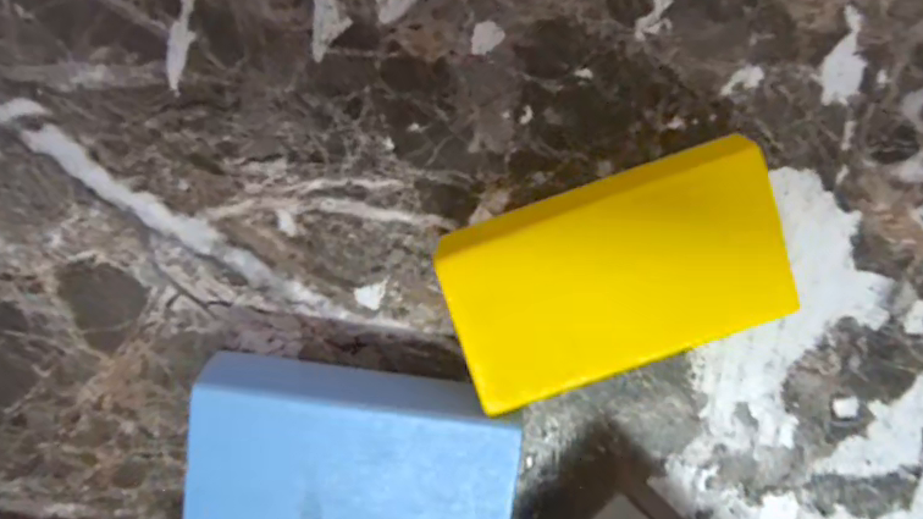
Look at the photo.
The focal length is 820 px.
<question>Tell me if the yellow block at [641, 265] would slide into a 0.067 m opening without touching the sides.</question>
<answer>Yes</answer>
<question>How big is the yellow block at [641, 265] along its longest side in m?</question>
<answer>0.060 m</answer>
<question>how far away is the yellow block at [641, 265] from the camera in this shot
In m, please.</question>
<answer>0.145 m</answer>
